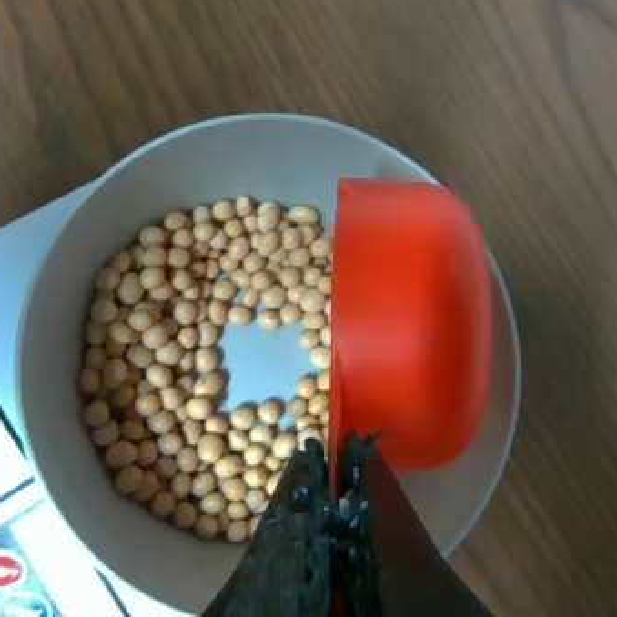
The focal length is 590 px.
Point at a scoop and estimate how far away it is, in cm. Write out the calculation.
Pixel: (410, 273)
Opposite edges: (407, 470), (416, 183)
Apparent span = √((416 − 407)² + (470 − 183)²) = 287 px
Real span ≈ 5.5 cm
Depth = focal length × real span ÷ apparent span = 590 × 5.5 ÷ 287 = 11.3 cm
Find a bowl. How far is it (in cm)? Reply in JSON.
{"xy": [277, 159], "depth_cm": 16.3}
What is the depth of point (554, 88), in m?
0.278
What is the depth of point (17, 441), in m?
0.175
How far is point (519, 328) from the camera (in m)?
0.250
